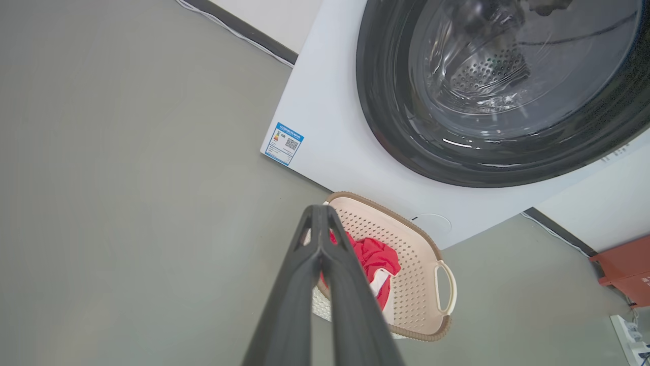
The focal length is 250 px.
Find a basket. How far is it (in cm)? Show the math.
Position in the image: (420, 323)
Edge pixels: (369, 200), (440, 338)
Apparent size = √((440 - 369)² + (338 - 200)²) = 155 px
Physical size ≈ 30.2 cm
Distance from the camera = focal length · physical size / apparent size = 250 · 30.2 / 155 = 48.7 cm
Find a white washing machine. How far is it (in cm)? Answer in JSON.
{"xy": [463, 103], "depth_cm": 50.4}
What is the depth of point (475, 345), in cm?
68.7
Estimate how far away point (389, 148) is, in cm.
54.0
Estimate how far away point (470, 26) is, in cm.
41.8
